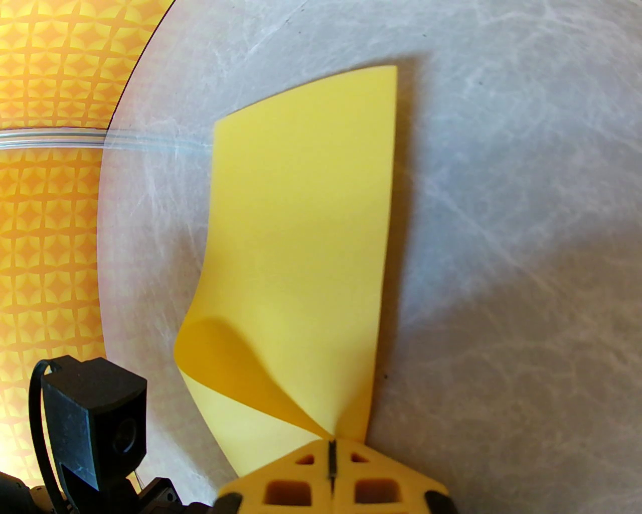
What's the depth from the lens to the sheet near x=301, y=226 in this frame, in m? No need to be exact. 0.09 meters
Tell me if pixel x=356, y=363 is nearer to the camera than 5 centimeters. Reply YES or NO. NO
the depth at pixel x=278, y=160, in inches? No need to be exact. 4 inches
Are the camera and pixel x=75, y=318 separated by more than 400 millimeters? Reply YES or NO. YES
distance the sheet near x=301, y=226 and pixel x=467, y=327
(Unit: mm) 53 millimeters
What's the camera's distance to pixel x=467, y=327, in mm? 65 millimeters
